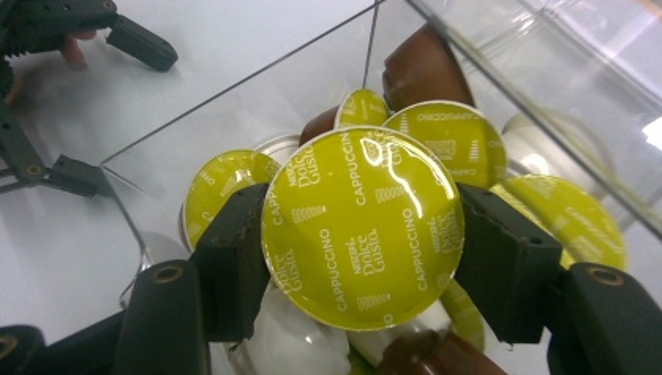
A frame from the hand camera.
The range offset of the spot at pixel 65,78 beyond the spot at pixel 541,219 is 12.2 centimetres.
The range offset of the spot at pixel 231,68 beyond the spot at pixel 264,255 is 16.2 centimetres.
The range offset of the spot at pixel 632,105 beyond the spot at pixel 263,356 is 13.8 centimetres.
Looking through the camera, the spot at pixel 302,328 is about 10.7 centimetres away.
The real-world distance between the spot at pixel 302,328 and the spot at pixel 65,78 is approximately 25.9 centimetres.
